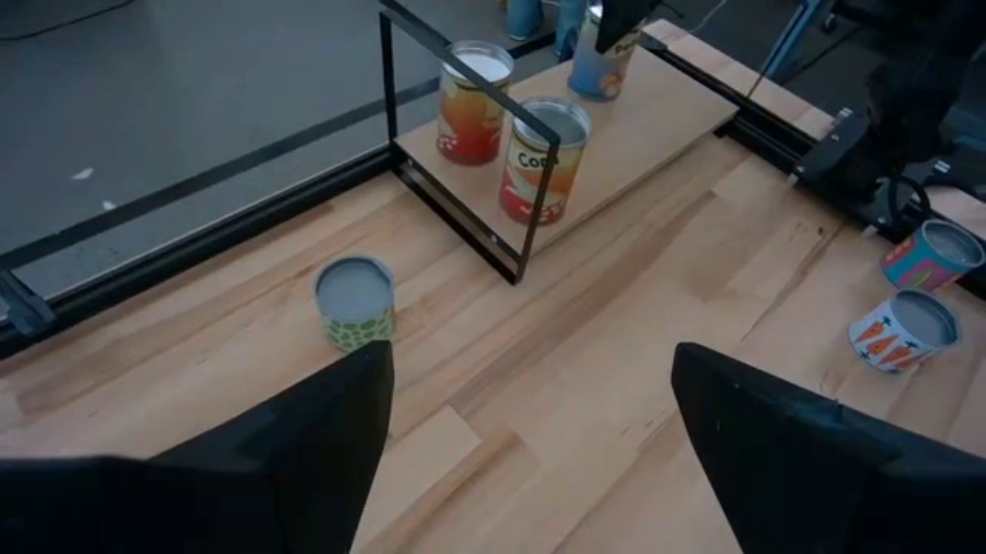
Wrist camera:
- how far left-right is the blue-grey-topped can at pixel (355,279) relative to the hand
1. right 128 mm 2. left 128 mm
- 2.
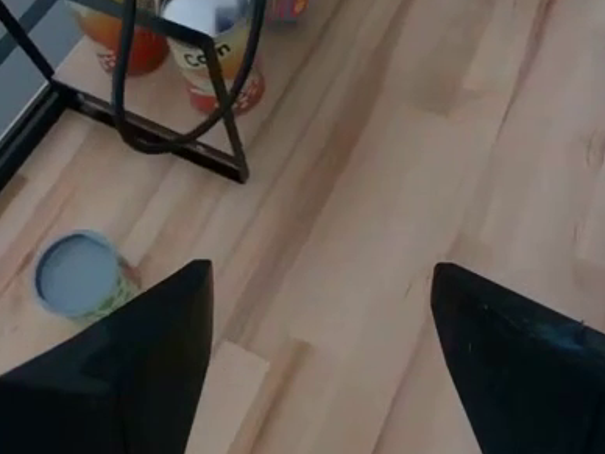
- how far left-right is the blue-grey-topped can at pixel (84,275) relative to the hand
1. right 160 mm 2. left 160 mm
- 2.
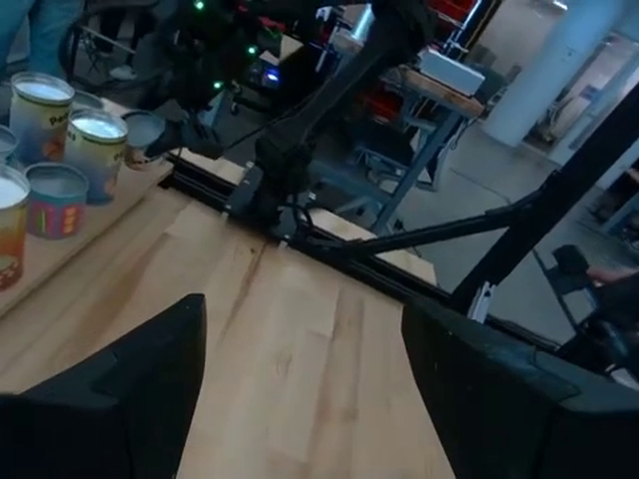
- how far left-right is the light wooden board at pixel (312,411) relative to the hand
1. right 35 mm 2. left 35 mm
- 1.
